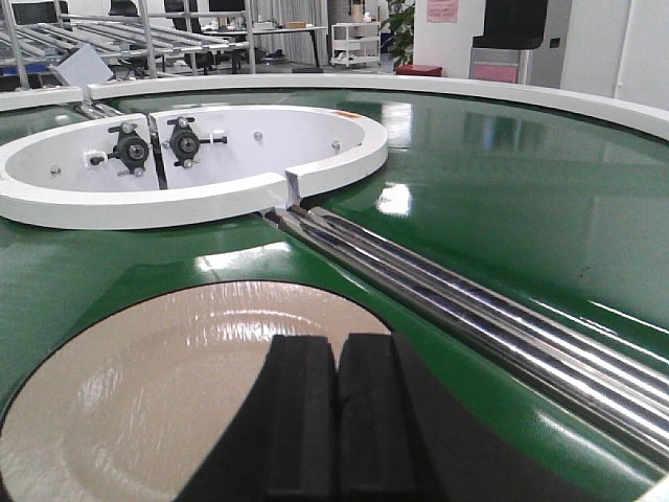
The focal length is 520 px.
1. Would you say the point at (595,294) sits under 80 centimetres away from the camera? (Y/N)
Y
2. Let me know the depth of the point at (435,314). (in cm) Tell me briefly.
The point at (435,314) lies at roughly 42.6 centimetres from the camera.
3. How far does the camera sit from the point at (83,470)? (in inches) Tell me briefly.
The camera is separated from the point at (83,470) by 10.0 inches.
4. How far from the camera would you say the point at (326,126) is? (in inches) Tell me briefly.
The camera sees the point at (326,126) at a depth of 40.4 inches.
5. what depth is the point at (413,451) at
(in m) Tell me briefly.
The depth of the point at (413,451) is 0.082 metres.
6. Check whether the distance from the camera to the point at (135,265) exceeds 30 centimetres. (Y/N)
Y
